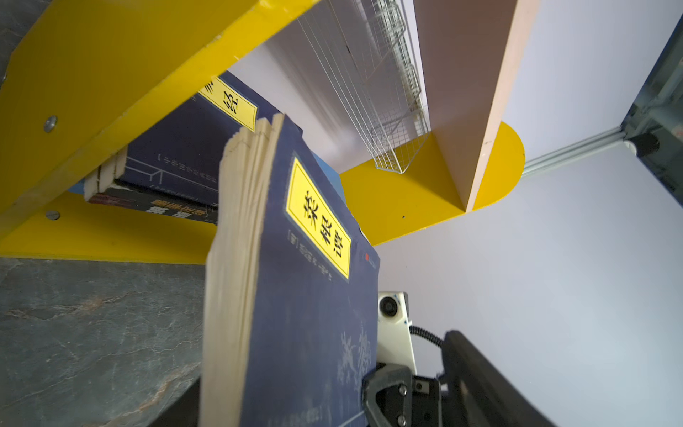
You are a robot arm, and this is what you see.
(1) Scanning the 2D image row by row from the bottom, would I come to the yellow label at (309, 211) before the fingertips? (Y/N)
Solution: N.
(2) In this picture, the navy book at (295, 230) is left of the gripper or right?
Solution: Left.
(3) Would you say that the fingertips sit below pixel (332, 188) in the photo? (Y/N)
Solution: Y.
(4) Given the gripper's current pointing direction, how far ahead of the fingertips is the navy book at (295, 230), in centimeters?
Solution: About 2.0 centimeters.
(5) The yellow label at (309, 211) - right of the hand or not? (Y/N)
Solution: N.
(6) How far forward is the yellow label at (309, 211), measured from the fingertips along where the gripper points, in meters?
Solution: About 0.036 meters.
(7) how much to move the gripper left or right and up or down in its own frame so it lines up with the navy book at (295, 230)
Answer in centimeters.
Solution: 1.9 centimeters left and 3.9 centimeters up.
